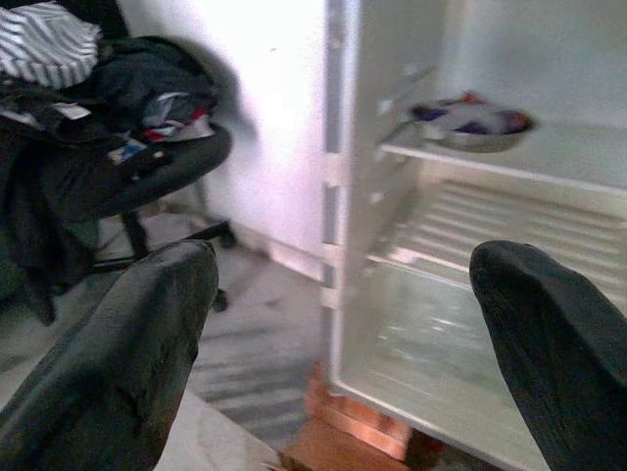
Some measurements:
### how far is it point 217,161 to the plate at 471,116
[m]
The distance is about 0.647 meters.

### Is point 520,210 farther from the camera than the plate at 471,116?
Yes.

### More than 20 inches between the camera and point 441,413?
Yes.

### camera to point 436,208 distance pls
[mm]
It's 650 millimeters away.

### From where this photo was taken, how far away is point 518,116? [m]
About 0.502 meters from the camera.

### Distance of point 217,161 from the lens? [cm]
The depth is 98.0 centimeters.

